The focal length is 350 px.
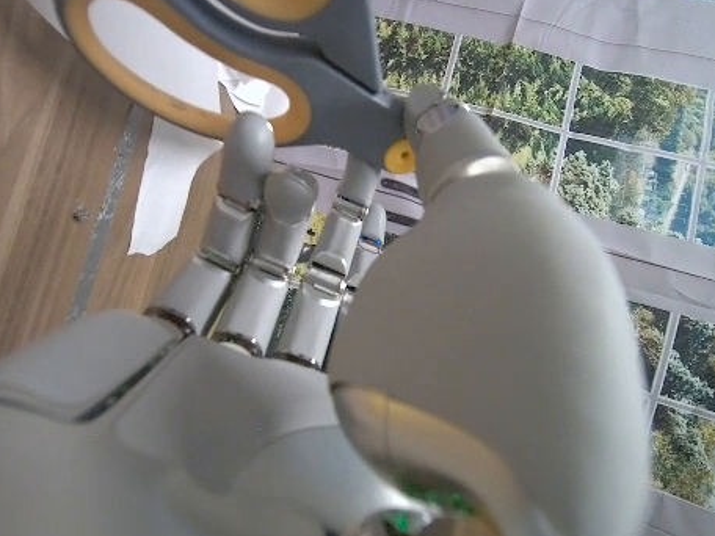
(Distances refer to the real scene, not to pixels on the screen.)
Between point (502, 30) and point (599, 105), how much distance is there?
0.192 meters

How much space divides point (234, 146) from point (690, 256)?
2.183 feet

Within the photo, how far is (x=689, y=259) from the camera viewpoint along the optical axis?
0.523m

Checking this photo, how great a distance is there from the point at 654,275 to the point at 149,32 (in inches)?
25.88

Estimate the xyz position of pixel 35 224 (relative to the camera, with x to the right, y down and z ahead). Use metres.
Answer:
(-0.215, -0.026, 0.224)

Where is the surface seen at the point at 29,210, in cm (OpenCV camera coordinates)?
(-21.3, -3.4, 21.8)

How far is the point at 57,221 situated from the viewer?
24.1 cm

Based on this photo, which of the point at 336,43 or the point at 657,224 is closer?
the point at 336,43

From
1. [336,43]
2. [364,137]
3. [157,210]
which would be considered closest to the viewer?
[336,43]

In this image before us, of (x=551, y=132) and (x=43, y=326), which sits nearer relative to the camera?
(x=43, y=326)

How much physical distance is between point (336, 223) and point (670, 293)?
1.960 ft

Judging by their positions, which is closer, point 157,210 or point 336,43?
point 336,43

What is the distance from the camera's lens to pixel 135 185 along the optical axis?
32.0 centimetres

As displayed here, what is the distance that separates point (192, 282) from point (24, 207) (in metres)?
0.202

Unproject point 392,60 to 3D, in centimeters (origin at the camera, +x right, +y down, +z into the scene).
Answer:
(5.8, -32.2, 59.6)

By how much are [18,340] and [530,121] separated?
0.662 metres

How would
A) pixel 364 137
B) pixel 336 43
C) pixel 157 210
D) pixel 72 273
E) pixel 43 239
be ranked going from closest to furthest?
1. pixel 336 43
2. pixel 364 137
3. pixel 43 239
4. pixel 72 273
5. pixel 157 210

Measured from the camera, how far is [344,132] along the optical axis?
123 millimetres

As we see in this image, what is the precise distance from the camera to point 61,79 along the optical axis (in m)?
0.225

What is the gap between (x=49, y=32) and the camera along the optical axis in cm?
21.1

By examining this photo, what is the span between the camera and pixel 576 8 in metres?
0.604

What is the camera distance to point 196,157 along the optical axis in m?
0.400

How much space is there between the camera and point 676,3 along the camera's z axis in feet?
1.966
